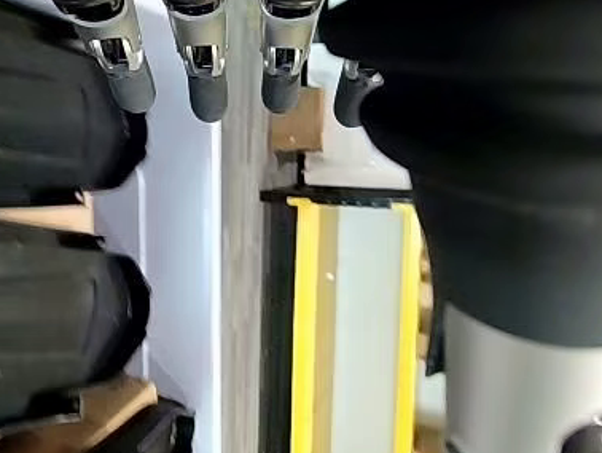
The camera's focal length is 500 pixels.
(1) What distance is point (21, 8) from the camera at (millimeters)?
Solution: 333 mm.
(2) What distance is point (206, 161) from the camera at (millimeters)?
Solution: 515 mm.
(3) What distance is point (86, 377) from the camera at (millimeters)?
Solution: 435 mm.
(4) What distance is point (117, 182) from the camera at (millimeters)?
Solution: 450 mm.
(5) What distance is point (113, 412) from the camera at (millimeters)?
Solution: 444 mm.
